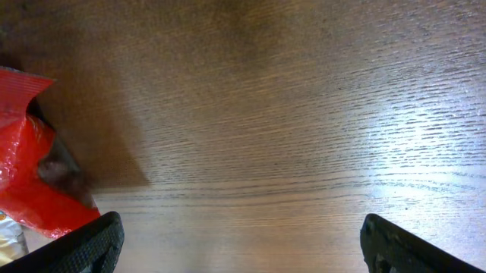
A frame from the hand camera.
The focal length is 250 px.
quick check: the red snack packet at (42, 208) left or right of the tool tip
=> left
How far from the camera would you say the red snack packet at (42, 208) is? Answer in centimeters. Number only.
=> 18.8
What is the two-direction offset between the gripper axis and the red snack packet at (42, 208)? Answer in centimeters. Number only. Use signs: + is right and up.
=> (-15.3, -5.8)
